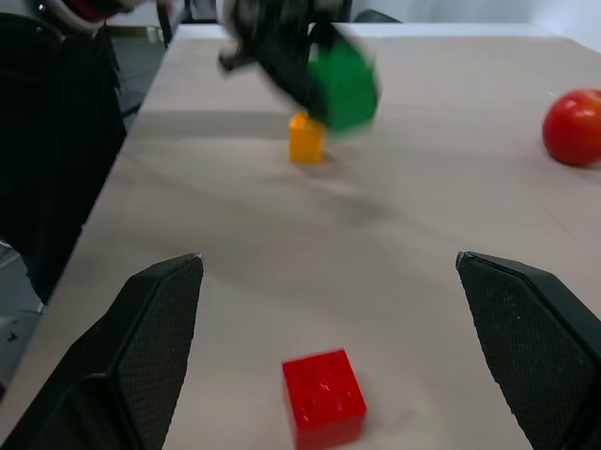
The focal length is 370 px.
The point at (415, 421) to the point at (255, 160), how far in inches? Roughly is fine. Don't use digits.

ten inches

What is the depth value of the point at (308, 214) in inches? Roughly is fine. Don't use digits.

twelve inches

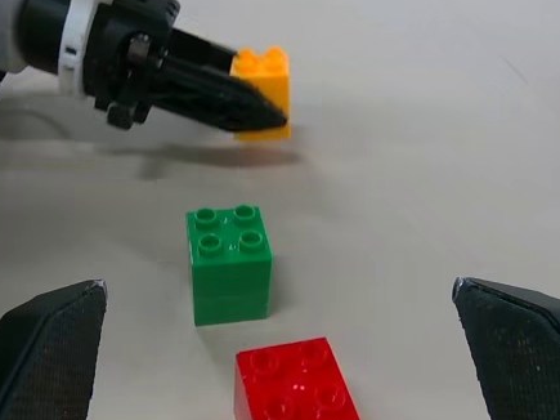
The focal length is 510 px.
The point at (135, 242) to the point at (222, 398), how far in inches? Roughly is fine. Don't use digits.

three inches

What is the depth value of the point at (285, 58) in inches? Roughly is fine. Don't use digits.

eleven inches

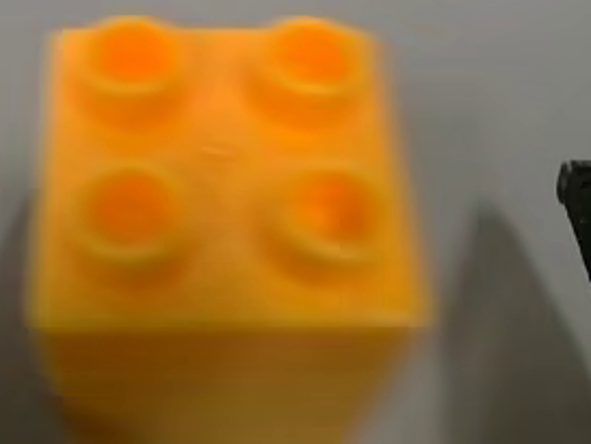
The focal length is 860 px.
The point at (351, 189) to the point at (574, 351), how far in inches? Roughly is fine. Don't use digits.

two inches

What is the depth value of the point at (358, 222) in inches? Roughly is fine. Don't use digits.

three inches

